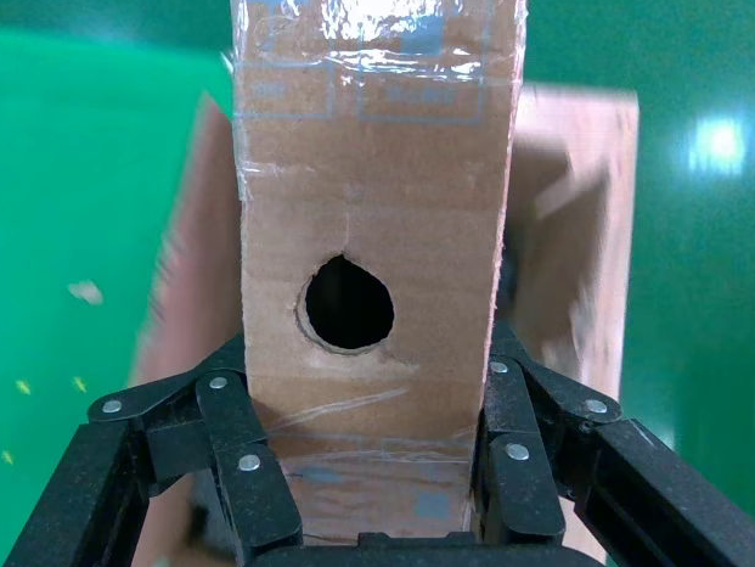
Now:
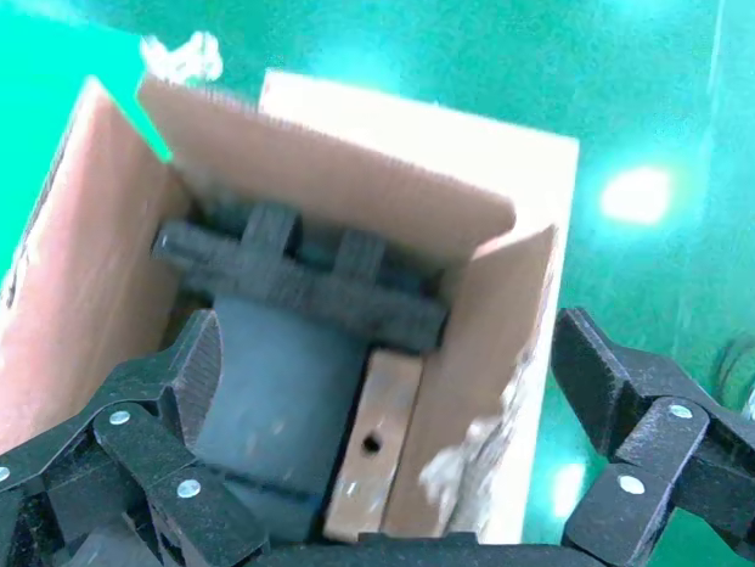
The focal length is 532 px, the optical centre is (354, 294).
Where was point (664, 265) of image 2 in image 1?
[745, 213]
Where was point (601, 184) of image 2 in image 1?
[676, 140]
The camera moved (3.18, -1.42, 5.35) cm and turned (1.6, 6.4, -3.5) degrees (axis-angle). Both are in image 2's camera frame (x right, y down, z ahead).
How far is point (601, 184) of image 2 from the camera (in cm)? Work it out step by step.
In image 1: (676, 140)
Lens distortion: small
Without the rotation = (676, 140) rotated by (-1.6, -6.4, 3.5) degrees = (605, 181)
Shift in x = 605 - 601 = 4 px, too small to triangulate
Depth by eye ≈ 47.2 cm
